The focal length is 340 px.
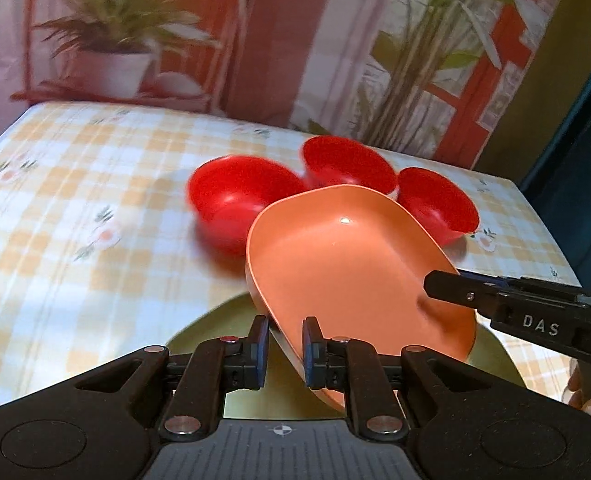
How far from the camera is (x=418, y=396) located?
0.074m

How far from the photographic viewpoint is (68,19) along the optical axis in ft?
1.207

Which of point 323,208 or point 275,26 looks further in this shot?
point 275,26

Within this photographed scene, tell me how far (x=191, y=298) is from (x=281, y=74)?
385mm

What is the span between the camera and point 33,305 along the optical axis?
20.5 cm

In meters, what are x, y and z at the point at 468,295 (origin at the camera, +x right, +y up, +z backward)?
(0.096, -0.030, -0.173)

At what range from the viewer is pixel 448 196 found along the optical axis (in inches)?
15.40

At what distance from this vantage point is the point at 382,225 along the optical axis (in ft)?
0.774

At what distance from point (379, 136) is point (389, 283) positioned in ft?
1.393

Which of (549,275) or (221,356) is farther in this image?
(549,275)

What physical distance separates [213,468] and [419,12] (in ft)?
1.825

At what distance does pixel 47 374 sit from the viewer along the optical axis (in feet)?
0.580

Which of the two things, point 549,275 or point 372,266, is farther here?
point 549,275

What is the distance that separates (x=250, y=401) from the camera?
0.666 ft

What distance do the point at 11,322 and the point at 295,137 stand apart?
1.335 feet

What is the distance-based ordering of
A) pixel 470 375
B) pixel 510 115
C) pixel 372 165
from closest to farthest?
pixel 470 375, pixel 372 165, pixel 510 115

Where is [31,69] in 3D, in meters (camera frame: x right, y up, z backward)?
(-0.460, 0.303, -0.417)

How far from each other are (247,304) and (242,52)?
0.395 m

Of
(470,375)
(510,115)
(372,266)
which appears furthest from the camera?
(510,115)

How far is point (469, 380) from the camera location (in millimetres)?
74

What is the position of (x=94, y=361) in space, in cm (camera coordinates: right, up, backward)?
(-13.7, -8.3, -19.6)

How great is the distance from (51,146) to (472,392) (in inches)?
17.54

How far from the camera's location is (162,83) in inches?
18.93
